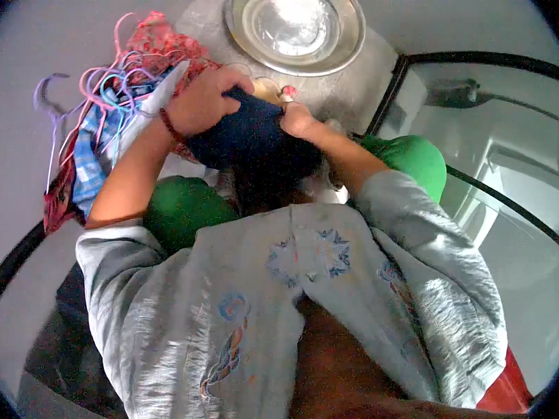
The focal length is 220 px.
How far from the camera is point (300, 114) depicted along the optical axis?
1.207ft

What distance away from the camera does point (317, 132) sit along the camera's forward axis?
0.345m

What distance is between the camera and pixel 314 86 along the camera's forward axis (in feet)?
1.939

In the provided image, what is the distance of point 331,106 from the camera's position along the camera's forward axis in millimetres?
627

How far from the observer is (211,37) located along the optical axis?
1.506 ft

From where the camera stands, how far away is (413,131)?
0.690 metres

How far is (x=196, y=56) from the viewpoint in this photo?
408 millimetres
